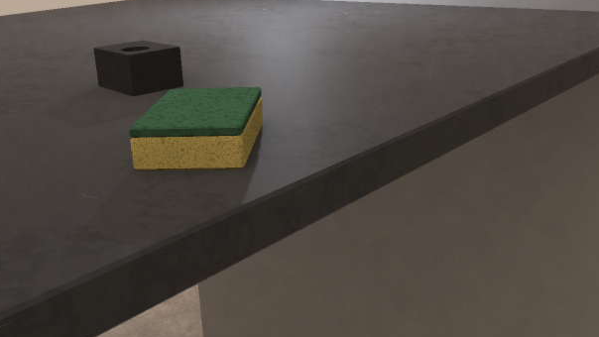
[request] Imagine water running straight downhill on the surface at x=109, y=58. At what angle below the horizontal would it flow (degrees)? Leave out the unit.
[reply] 90
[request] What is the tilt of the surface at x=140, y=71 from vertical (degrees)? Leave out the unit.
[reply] 0
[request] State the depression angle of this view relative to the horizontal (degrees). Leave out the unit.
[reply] 19
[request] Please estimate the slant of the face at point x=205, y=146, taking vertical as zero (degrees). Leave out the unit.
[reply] 0
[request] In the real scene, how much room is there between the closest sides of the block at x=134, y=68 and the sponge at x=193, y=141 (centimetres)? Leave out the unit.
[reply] 11
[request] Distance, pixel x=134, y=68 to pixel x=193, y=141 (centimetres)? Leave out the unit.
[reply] 22
